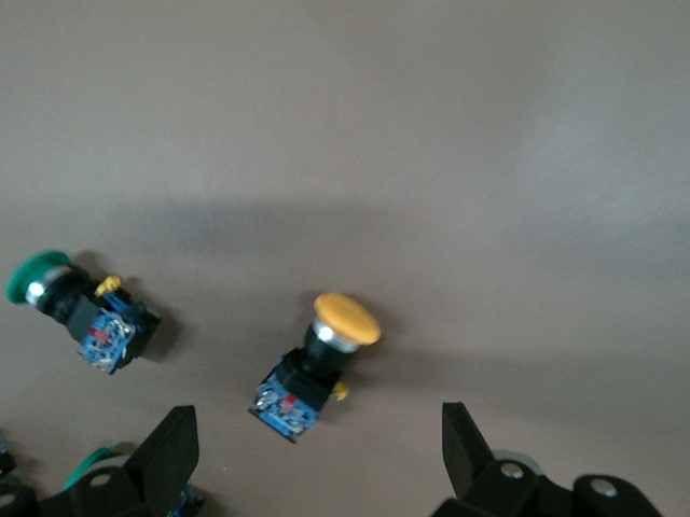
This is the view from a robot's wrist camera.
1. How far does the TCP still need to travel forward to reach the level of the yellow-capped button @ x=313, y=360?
56mm
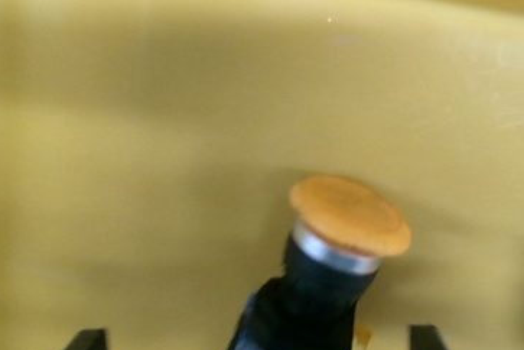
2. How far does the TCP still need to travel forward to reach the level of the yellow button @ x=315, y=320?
5mm
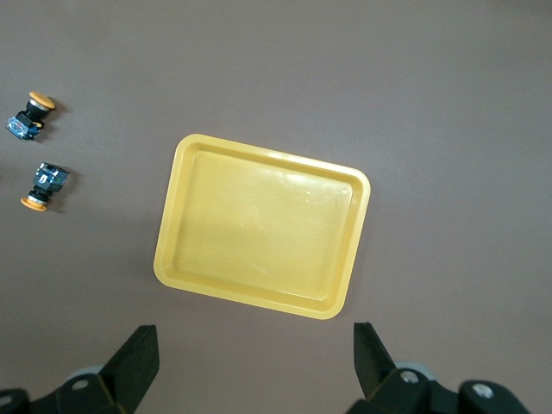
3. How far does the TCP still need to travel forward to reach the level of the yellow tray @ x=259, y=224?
422mm
